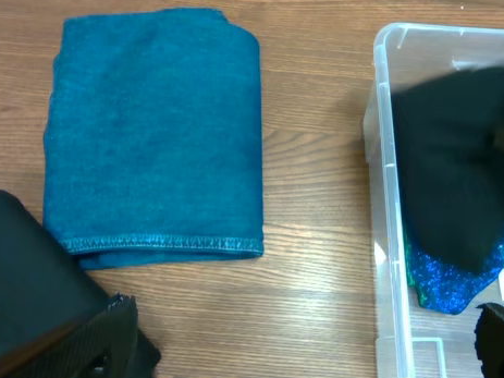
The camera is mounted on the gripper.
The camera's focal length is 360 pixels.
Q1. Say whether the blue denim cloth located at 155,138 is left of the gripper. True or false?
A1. true

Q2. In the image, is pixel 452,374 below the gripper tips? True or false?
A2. true

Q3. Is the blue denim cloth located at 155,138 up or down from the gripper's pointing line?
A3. down

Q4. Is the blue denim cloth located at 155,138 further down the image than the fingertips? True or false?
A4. false

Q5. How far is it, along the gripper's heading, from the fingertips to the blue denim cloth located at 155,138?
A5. about 279 mm

